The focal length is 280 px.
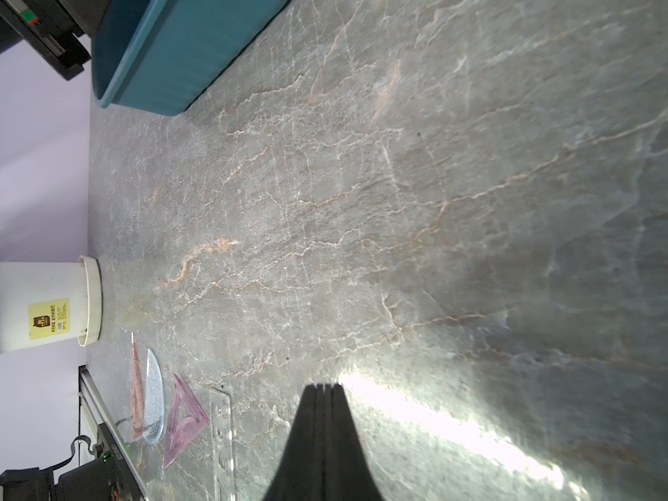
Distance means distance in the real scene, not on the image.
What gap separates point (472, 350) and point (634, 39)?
4.24 inches

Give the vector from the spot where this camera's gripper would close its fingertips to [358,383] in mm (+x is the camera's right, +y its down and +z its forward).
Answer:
(17, 16, 53)

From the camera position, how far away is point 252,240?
0.205 meters

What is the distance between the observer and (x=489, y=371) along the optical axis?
114 mm

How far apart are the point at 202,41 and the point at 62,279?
51.9 cm

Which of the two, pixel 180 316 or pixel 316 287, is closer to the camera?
pixel 316 287

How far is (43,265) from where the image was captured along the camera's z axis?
0.476m

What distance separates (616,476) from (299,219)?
16.0cm

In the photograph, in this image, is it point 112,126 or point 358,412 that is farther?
point 112,126

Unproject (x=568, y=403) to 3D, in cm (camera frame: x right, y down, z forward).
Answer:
(7.9, 4.8, 10.0)

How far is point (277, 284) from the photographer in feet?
0.620

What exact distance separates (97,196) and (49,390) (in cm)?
42.3

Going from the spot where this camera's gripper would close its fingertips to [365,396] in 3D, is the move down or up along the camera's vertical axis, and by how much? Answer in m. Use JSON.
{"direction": "down", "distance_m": 0.021}

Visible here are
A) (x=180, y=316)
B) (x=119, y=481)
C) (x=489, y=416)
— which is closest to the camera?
(x=489, y=416)

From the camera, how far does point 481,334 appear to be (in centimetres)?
11.6

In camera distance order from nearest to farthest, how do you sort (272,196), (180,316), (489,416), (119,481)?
(489,416)
(272,196)
(180,316)
(119,481)

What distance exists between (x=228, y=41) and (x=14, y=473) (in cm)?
58.0

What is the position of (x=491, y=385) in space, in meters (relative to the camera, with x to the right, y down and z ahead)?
(0.061, 0.049, 0.114)

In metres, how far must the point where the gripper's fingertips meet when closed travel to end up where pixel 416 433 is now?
0.062

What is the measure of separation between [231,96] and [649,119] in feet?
0.769

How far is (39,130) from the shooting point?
1.764 feet

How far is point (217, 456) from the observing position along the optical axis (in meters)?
0.235

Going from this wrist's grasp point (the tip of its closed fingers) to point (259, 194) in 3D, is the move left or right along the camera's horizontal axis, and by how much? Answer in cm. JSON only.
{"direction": "left", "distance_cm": 4.9}

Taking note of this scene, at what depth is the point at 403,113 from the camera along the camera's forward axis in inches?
5.28

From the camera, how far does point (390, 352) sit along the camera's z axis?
0.459 feet

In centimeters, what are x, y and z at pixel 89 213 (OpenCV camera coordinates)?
(-52.4, -7.3, 56.9)

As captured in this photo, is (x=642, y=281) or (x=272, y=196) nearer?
(x=642, y=281)
